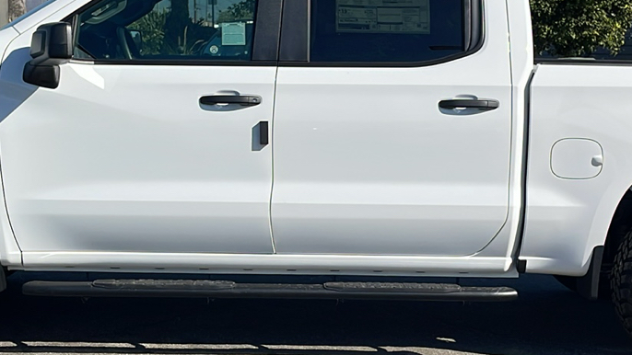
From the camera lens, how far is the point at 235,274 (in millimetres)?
5598

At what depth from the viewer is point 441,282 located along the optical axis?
574 centimetres

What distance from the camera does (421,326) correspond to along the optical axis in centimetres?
655

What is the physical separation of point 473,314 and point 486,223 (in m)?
1.45

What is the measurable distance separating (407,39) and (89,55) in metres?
1.48

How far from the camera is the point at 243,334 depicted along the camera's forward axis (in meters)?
6.29

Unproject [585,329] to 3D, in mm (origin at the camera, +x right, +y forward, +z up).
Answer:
(1479, 6558, -836)

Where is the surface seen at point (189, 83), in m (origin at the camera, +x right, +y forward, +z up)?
(-0.58, 5.42, 0.43)

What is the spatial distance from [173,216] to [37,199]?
636 millimetres

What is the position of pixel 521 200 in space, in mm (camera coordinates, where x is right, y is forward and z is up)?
(957, 5546, -109)

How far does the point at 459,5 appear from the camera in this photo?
5.63m

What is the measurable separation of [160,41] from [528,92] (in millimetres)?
1724

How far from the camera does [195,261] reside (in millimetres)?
5543

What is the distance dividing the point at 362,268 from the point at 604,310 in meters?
2.13

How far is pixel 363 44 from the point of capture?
5554mm

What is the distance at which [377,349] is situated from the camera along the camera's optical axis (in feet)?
19.8

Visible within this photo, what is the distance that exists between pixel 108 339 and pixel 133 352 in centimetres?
28

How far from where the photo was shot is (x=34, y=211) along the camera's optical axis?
5.50 m
